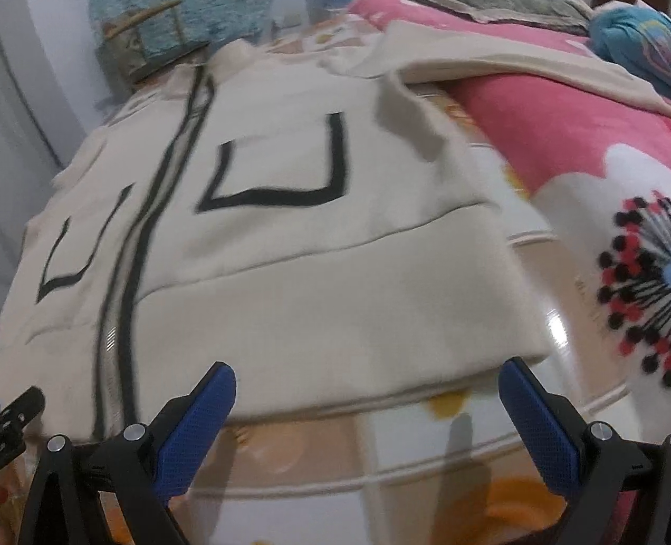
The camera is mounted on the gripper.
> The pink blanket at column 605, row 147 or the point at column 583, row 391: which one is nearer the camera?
the point at column 583, row 391
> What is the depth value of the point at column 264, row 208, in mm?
about 223 mm
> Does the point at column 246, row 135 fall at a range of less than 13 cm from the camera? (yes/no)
no
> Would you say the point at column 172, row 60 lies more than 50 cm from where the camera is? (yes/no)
yes
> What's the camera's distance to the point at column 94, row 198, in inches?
about 12.2 in
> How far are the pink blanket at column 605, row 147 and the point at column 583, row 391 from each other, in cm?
about 18.0 cm
